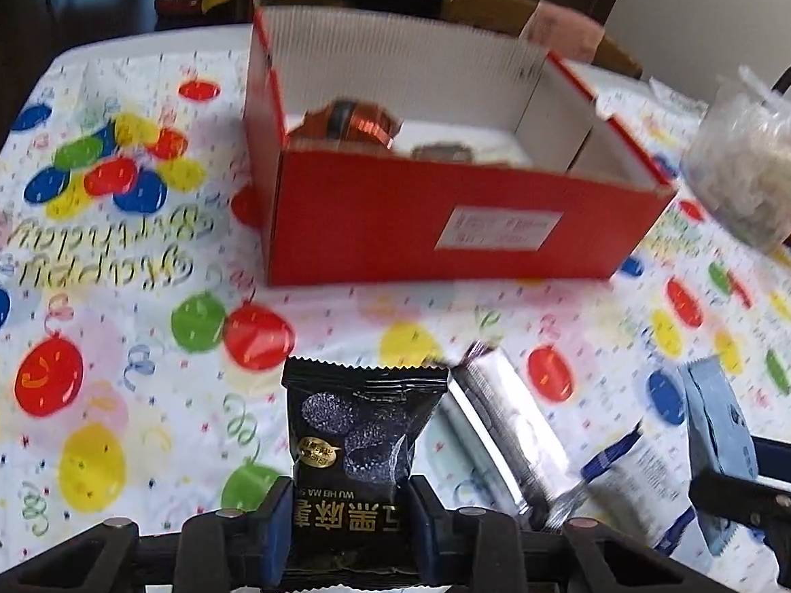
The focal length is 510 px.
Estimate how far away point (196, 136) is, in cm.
38.5
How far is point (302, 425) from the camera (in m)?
0.15
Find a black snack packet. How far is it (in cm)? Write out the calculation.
Location: (357, 422)
Opposite edges: (351, 570), (365, 368)
Size in pixels = √((365 - 351)² + (570 - 368)²) = 202 px
True size ≈ 6.3 cm
Depth = focal length × true size / size in pixels = 510 × 6.3 / 202 = 15.9 cm
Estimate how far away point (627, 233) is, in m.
0.33
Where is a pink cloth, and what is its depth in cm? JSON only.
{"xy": [553, 26], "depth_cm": 78.1}
